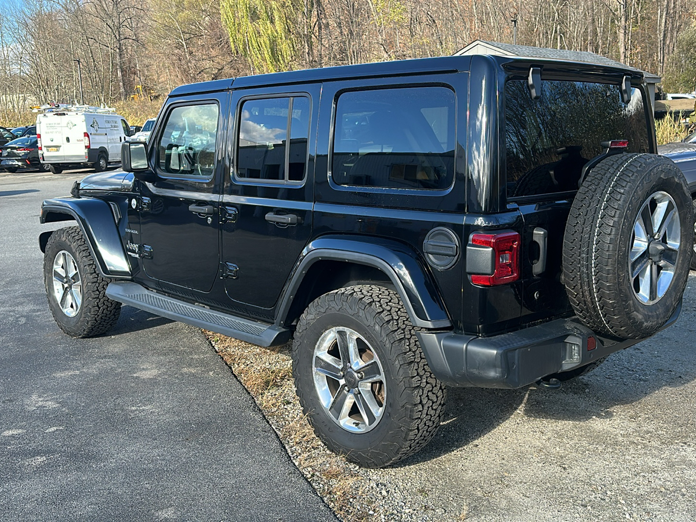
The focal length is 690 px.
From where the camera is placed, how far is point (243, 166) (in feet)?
13.7

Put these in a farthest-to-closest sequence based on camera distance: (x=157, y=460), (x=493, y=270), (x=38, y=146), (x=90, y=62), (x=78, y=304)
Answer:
(x=90, y=62)
(x=38, y=146)
(x=78, y=304)
(x=157, y=460)
(x=493, y=270)

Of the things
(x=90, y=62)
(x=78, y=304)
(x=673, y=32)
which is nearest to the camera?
(x=78, y=304)

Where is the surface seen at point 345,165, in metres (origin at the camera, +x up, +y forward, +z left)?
(0.50, 3.57, 0.01)

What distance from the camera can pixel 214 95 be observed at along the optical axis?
14.6 feet

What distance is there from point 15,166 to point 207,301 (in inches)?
941

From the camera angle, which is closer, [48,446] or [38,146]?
[48,446]

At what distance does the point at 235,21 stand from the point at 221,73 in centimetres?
1580

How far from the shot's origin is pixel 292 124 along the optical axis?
3878 mm

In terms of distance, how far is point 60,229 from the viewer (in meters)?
5.71

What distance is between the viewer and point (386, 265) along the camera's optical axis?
10.4 feet

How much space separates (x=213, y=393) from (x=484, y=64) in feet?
8.84

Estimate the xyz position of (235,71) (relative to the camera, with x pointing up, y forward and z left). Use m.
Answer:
(13.16, 47.81, 7.83)

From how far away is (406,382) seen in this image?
3.13m

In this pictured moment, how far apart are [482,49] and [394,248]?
1720 cm

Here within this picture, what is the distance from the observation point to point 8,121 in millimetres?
48559

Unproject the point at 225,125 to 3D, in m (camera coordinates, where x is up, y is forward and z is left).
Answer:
(0.85, 4.33, 0.77)

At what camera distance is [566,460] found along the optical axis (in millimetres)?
3458

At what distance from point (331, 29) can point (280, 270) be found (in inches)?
1278

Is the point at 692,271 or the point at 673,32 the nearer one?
the point at 692,271

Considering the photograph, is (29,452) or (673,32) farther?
(673,32)

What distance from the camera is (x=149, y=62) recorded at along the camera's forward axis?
63.3 meters

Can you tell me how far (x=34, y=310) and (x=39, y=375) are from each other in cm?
197
